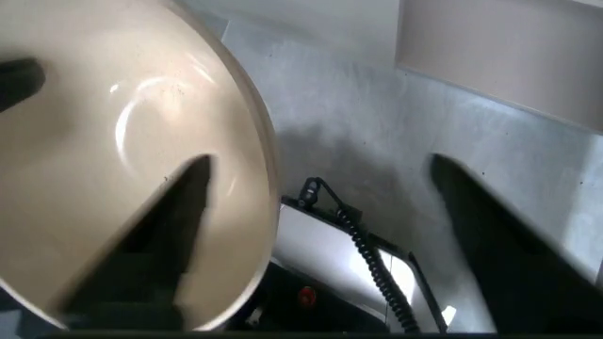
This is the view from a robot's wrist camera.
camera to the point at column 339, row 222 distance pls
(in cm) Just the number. 47.3
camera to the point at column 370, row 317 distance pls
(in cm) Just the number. 46.1
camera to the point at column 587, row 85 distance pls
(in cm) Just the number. 47.3
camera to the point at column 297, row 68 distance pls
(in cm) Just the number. 74.0
